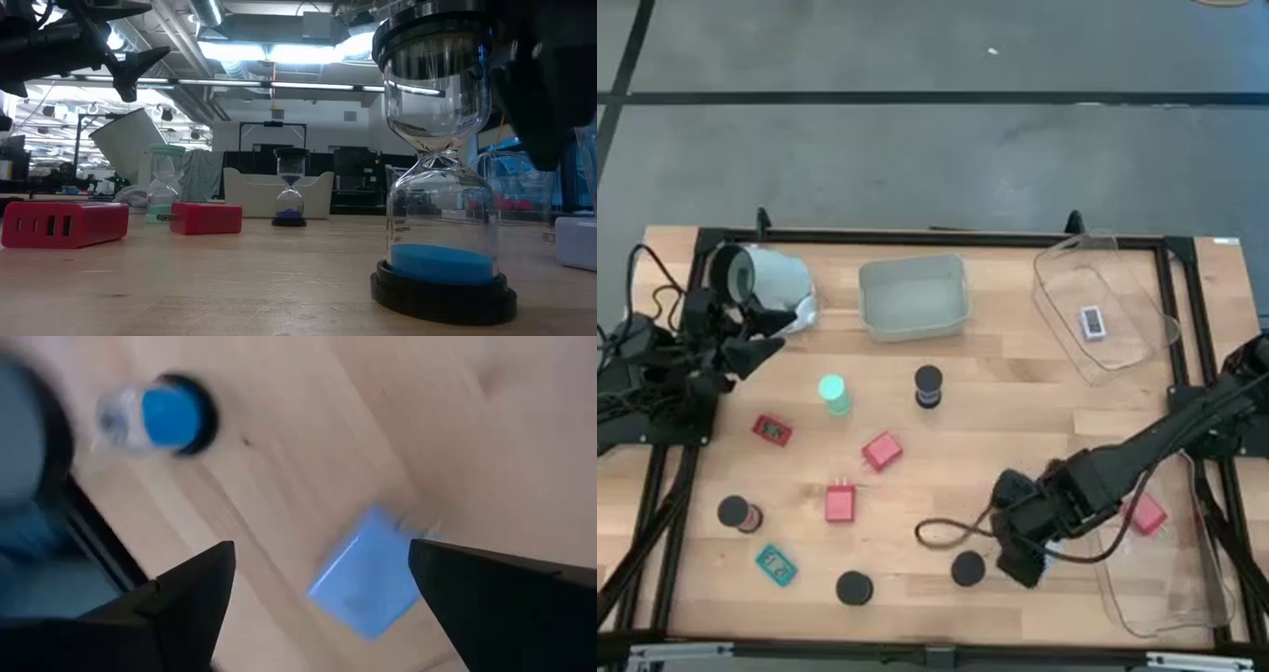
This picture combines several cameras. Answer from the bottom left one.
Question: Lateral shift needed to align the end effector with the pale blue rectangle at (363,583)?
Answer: right: 2.3 centimeters

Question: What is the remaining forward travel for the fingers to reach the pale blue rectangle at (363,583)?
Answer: 3.7 centimeters

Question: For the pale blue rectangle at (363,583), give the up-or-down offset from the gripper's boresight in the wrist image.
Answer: down: 3.9 centimeters

